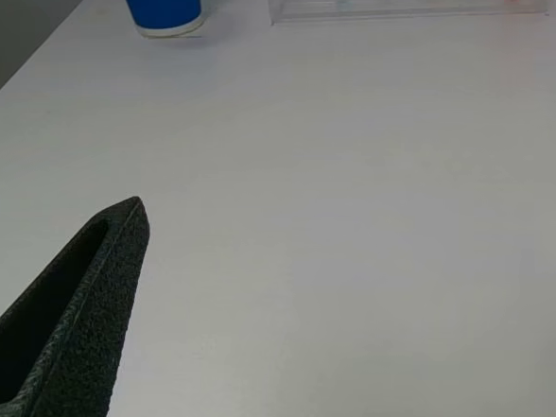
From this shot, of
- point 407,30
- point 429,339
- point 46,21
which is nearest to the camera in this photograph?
point 429,339

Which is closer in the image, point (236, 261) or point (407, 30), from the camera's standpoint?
point (236, 261)

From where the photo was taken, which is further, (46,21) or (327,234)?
(46,21)

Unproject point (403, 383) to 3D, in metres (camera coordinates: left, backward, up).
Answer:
(-0.051, -0.241, -0.071)

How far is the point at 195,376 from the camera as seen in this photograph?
0.259m

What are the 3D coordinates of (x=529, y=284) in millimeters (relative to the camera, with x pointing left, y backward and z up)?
(-118, -273, -35)

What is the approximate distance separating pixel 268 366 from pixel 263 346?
0.036ft

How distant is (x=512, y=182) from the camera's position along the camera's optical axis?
33.3cm

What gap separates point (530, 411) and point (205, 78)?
34.2cm

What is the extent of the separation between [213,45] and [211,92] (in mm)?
82

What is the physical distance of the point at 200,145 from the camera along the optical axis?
401 millimetres

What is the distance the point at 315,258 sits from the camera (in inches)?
12.00

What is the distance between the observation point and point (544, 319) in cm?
25.6

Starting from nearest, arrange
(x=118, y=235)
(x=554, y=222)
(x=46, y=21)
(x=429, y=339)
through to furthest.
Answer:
1. (x=118, y=235)
2. (x=429, y=339)
3. (x=554, y=222)
4. (x=46, y=21)

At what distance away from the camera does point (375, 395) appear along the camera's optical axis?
9.37 inches

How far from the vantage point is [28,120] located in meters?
0.450

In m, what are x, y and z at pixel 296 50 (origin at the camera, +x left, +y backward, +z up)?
(-0.016, -0.497, 0.127)

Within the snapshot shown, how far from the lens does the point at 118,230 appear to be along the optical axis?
0.364 ft

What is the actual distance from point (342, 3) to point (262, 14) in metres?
0.074

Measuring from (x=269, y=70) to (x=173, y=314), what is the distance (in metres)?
0.246

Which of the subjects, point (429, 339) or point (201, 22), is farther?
point (201, 22)

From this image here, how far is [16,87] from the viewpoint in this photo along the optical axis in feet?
1.632
